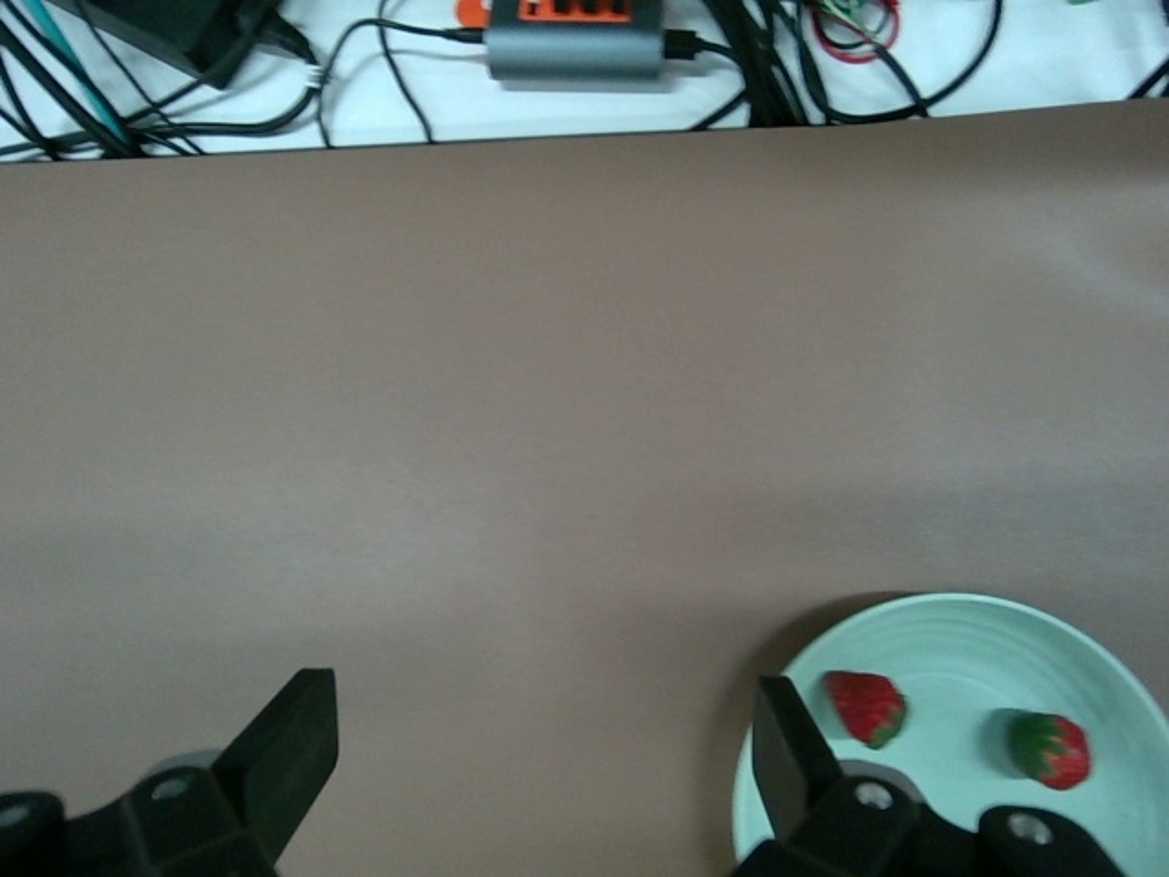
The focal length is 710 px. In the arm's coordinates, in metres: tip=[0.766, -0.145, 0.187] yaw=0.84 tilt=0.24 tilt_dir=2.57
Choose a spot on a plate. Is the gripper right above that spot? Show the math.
Plate: pixel (972, 658)
Where the gripper would land: (587, 630)
Error right in the picture ~ 0.185 m
Error up in the picture ~ -0.016 m
Picture right, in the arm's axes = (cos(yaw), sin(yaw)) = (cos(0.84), sin(0.84)) = (0.667, 0.745)
Picture up, in the arm's axes = (-sin(yaw), cos(yaw)) = (-0.745, 0.667)
Move = error right * picture right + error up * picture up = 0.185 * (0.667, 0.745) + (-0.016) * (-0.745, 0.667) = (0.135, 0.127) m
New position = tip + move = (0.766, -0.145) + (0.135, 0.127) = (0.901, -0.018) m
Length of the move = sqrt(0.135**2 + 0.127**2) = 0.185 m
Lined up (within 0.02 m)? 0.185 >= 0.02, so no
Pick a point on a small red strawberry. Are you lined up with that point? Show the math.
Small red strawberry: pixel (866, 698)
Where the gripper would land: (587, 630)
Error right in the picture ~ 0.126 m
Error up in the picture ~ -0.030 m
Picture right, in the arm's axes = (cos(yaw), sin(yaw)) = (cos(0.84), sin(0.84)) = (0.667, 0.745)
Picture up, in the arm's axes = (-sin(yaw), cos(yaw)) = (-0.745, 0.667)
Move = error right * picture right + error up * picture up = 0.126 * (0.667, 0.745) + (-0.030) * (-0.745, 0.667) = (0.106, 0.074) m
New position = tip + move = (0.766, -0.145) + (0.106, 0.074) = (0.872, -0.071) m
Length of the move = sqrt(0.106**2 + 0.074**2) = 0.129 m
Lined up (within 0.02 m)? 0.129 >= 0.02, so no
